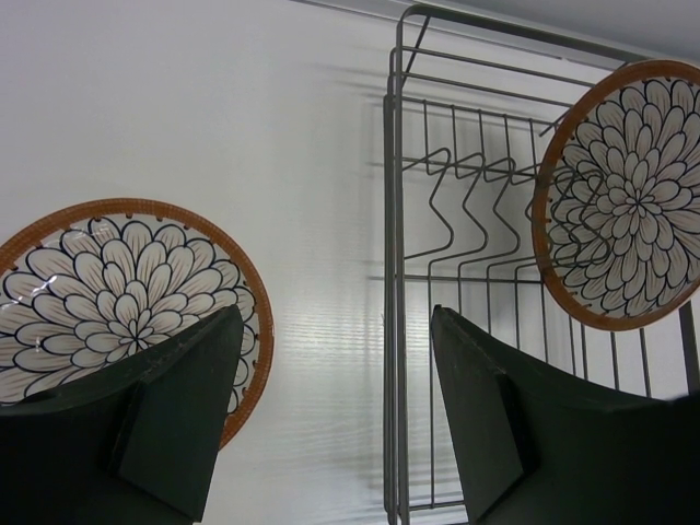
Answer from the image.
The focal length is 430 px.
Compute the depth of pixel (116, 397) in camera coordinates. [metres] Format: JSON

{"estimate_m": 0.073}

Compute the depth of pixel (478, 177) in camera coordinates. [metres] Format: JSON

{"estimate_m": 0.426}

Compute the depth of pixel (111, 283) in camera coordinates. [metres] Format: JSON

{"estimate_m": 0.326}

Compute the depth of pixel (416, 501) in camera coordinates. [metres] Format: JSON

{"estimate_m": 0.368}

Compute the depth of pixel (527, 501) in camera coordinates. [metres] Format: JSON

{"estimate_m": 0.070}

Compute the depth of pixel (602, 135) in camera coordinates. [metres] Format: JSON

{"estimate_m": 0.329}

Pixel (23, 88) is how far from the camera, in metres? Format: JSON

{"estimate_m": 0.334}

How long would a straight line from pixel (478, 177) to pixel (111, 283) be, in metres? Format: JSON

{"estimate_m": 0.341}

